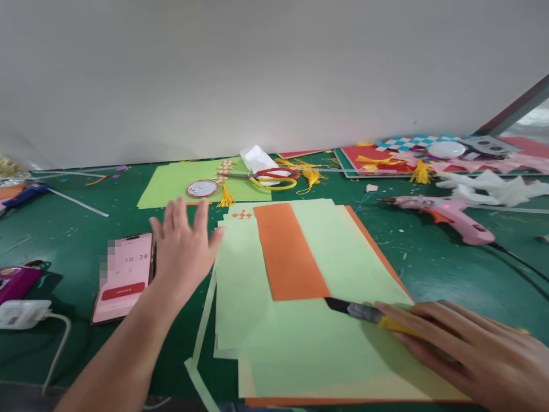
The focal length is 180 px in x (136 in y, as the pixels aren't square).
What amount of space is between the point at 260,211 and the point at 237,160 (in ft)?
0.815

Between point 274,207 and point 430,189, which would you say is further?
point 430,189

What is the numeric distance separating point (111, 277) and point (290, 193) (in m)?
0.375

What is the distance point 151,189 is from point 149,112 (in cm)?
37.9

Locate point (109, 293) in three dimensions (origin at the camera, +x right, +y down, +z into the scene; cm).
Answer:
(-23.6, 16.9, 21.1)

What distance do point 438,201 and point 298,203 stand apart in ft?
0.732

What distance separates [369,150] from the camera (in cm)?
50.7

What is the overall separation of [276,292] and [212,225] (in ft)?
0.586

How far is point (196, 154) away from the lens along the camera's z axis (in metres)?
0.502

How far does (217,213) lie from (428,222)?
36.8 cm

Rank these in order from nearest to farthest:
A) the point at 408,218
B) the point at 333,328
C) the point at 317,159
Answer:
the point at 333,328, the point at 408,218, the point at 317,159

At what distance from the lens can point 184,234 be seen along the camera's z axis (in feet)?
0.698

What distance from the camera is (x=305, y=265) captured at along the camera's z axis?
0.905ft

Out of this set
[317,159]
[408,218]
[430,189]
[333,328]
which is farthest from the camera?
[317,159]

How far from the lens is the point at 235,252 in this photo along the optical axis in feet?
0.936

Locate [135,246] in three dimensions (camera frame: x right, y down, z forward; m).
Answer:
(-0.244, 0.094, 0.269)

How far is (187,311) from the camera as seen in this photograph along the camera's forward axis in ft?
0.708

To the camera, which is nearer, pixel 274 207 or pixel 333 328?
pixel 333 328

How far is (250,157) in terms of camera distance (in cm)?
43.8

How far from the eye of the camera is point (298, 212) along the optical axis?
35.4 centimetres

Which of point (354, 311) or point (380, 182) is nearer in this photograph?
point (354, 311)

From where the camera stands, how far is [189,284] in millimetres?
191

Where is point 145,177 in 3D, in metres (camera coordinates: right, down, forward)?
(-0.355, -0.107, 0.428)
